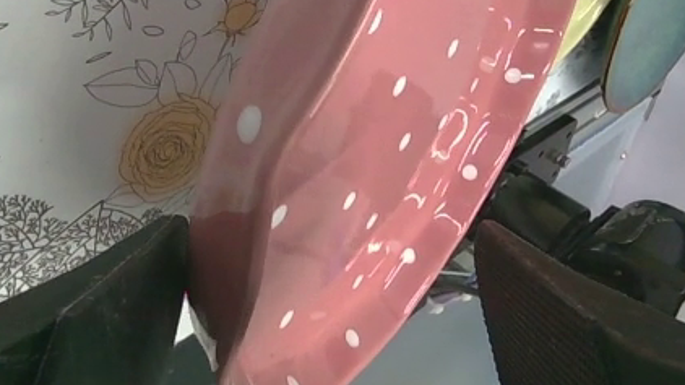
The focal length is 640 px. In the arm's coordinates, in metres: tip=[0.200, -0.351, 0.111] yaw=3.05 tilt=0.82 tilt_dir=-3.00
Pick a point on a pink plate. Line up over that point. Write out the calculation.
Pink plate: at (395, 119)
Where the gripper would land: (297, 212)
Error right in the picture ≈ 0.046 m
Error up in the picture ≈ -0.002 m
Picture right, in the arm's axes = (cos(yaw), sin(yaw)) = (cos(3.05), sin(3.05)) = (-0.996, 0.091)
Picture up, in the arm's axes = (-sin(yaw), cos(yaw)) = (-0.091, -0.996)
Move = error right * picture right + error up * picture up = 0.046 * (-0.996, 0.091) + (-0.002) * (-0.091, -0.996) = (-0.046, 0.006) m
New position = tip + move = (0.200, -0.351) + (-0.046, 0.006) = (0.154, -0.345) m
Length of the move = sqrt((-0.046)^2 + 0.006^2) = 0.046 m
Lined up before the move (within 0.02 m)? 0.046 >= 0.02, so no
